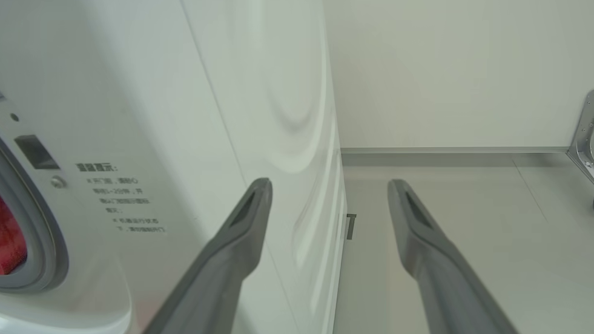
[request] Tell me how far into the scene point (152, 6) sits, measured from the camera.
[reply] 13.1 cm
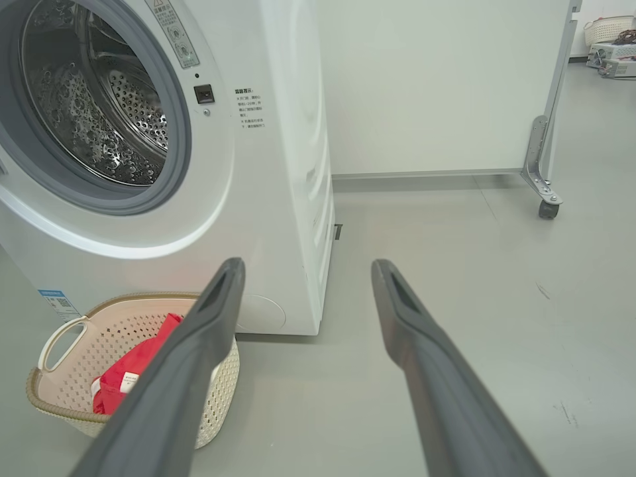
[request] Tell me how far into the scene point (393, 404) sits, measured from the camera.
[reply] 53.3 cm
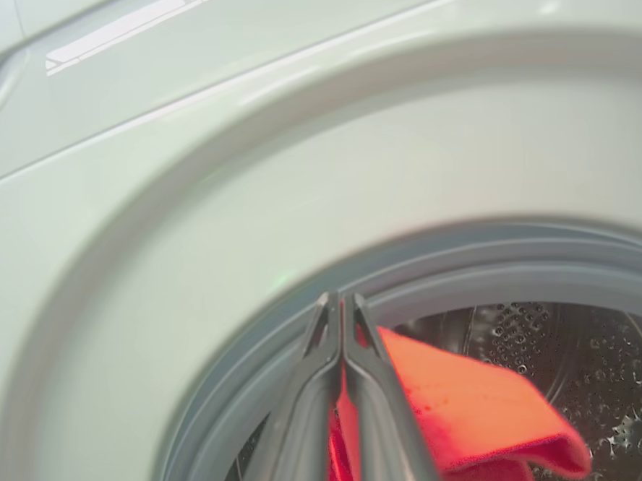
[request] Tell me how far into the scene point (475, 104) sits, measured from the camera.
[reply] 11.5 cm
